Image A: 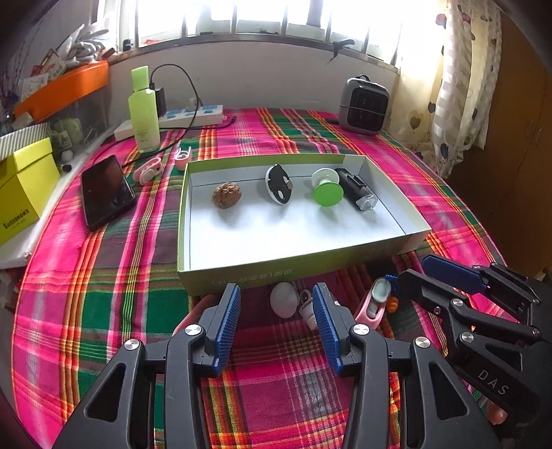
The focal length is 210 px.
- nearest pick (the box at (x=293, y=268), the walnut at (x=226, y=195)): the box
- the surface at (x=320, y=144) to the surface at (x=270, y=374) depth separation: 8.7 inches
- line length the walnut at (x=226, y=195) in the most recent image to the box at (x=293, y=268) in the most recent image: 4.0 inches
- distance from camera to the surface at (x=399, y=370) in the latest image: 2.4 inches
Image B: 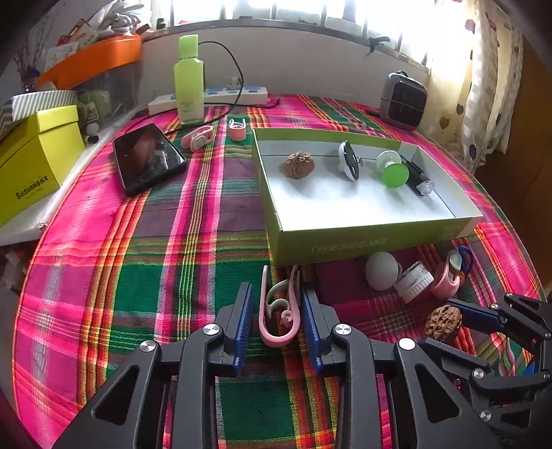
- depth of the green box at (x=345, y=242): 5.0 inches
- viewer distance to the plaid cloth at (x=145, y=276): 4.9 inches
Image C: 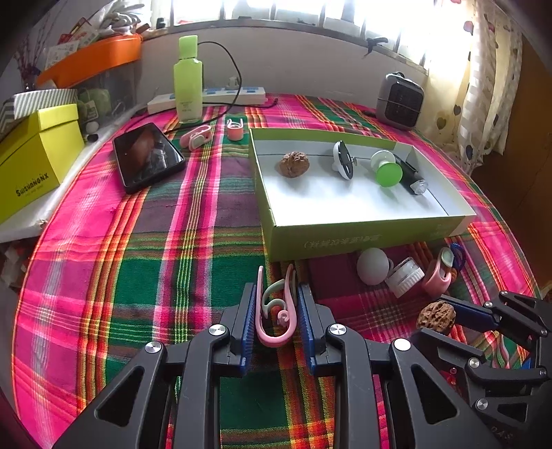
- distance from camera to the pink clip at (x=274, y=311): 4.8 inches
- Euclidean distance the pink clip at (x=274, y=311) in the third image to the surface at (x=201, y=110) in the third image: 13.3 inches
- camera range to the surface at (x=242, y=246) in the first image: 7.5 inches
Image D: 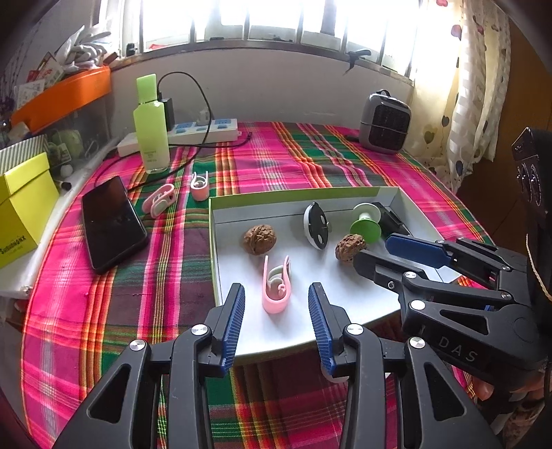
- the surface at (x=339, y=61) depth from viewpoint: 17.0 inches
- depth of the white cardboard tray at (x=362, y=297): 6.8 inches
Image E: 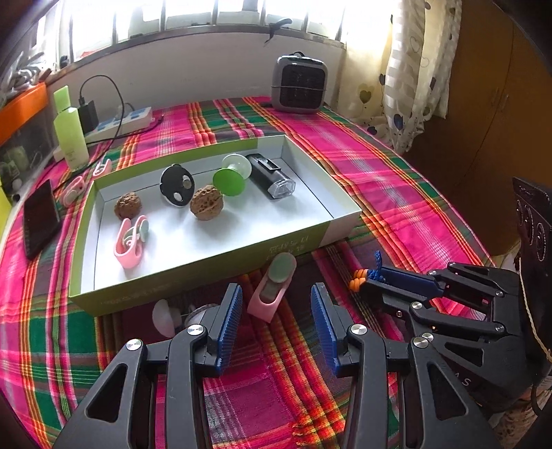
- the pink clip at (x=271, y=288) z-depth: 5.3 inches
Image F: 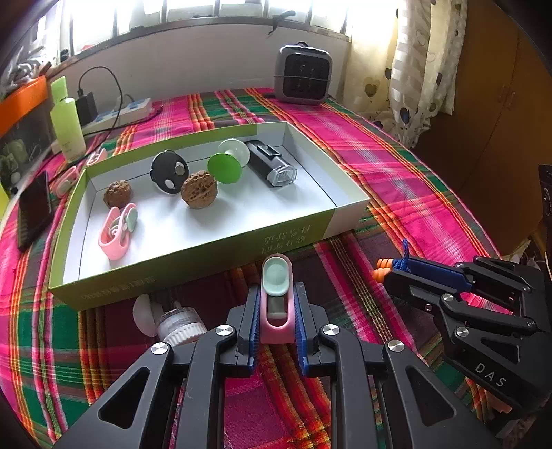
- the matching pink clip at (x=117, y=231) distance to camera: 5.0 inches
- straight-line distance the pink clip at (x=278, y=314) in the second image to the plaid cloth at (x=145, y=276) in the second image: 3.7 inches
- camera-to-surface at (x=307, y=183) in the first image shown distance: 10.3 inches
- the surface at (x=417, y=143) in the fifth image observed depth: 30.9 inches
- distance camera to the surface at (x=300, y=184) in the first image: 10.2 inches
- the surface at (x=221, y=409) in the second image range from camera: 3.2 inches
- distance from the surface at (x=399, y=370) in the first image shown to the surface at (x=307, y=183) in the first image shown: 9.2 inches
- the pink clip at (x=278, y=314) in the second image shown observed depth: 4.7 inches
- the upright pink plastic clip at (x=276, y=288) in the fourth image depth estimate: 6.5 inches
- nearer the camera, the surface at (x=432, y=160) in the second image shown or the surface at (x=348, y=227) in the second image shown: the surface at (x=348, y=227) in the second image shown
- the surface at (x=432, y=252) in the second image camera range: 6.3 inches
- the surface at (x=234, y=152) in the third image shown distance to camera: 9.1 inches
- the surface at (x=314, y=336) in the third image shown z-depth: 2.9 inches
